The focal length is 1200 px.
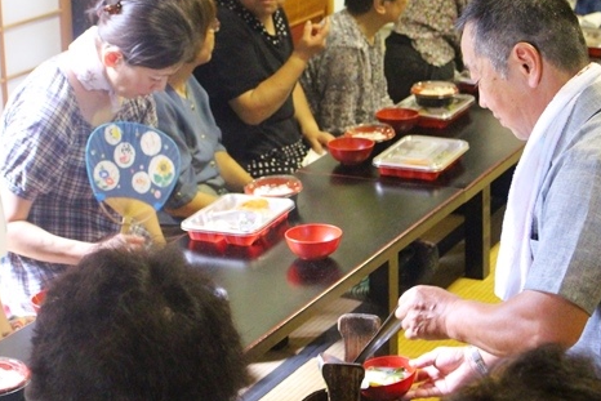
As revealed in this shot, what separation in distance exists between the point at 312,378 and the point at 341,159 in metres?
0.68

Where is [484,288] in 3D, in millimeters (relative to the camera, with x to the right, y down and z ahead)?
(665, 318, 4326)

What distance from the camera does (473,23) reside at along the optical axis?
2200 millimetres

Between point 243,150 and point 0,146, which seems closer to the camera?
point 0,146

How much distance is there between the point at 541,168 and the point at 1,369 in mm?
1125

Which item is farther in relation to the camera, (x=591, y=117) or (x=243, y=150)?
(x=243, y=150)

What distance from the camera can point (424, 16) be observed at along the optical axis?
5.21 metres

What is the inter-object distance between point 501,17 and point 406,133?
77.2 inches

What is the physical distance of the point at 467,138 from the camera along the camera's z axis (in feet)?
13.3

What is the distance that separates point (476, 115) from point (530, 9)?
2.18m

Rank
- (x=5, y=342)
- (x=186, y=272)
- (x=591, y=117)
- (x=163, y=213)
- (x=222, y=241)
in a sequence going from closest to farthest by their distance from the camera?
(x=186, y=272), (x=591, y=117), (x=5, y=342), (x=222, y=241), (x=163, y=213)

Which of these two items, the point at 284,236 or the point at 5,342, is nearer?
the point at 5,342

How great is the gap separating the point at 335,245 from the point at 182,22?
0.69 m

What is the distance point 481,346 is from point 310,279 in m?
0.85

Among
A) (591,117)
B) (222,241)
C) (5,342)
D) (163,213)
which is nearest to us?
(591,117)

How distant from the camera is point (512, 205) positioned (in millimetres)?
2207

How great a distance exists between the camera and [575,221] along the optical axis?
1976 mm

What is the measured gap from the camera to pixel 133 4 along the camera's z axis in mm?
3065

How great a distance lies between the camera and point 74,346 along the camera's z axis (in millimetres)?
1508

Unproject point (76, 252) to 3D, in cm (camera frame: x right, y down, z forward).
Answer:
(-56, 13, 305)

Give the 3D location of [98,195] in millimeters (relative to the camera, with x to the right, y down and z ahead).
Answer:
(-490, -13, 2934)

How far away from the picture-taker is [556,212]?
2.01 metres

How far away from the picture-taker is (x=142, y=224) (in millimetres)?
3042
